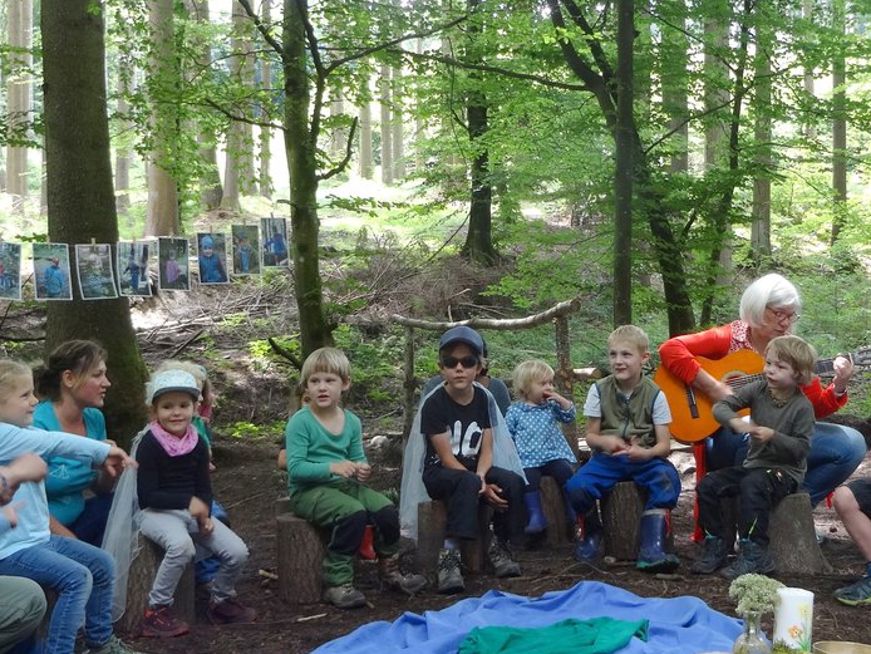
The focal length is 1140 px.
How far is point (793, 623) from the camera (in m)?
2.580
